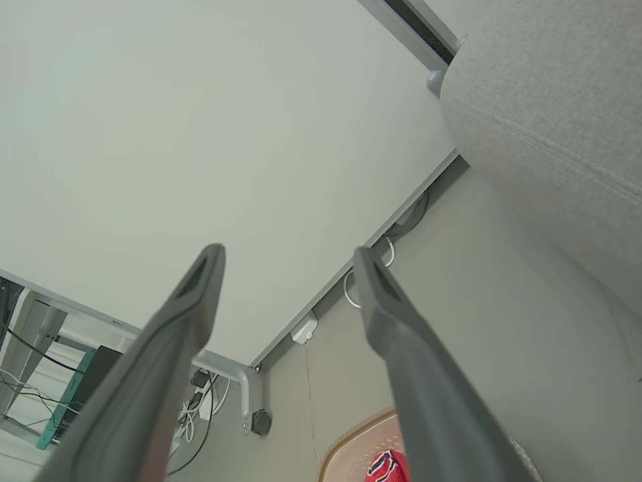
> how far is it the point at (397, 103) to the point at (77, 138)
Give it in mm. Just the number.
658
> Which of the point at (77, 138) and the point at (616, 179) is at the greater distance from the camera?
point at (77, 138)
> Camera distance of the point at (397, 103)? Give it in mm. Just the number.
685
> i need the depth for the point at (600, 452)
Give it in mm. Just the number.
390
> Say which is nearer to the lens: the point at (40, 134) or the point at (9, 29).
point at (9, 29)
> how far the point at (600, 452) from the point at (382, 320)
Give it in mm. Just the number.
495
> Could you estimate how far the point at (382, 320) is from the camera? Give it in mm. Just the number.
81
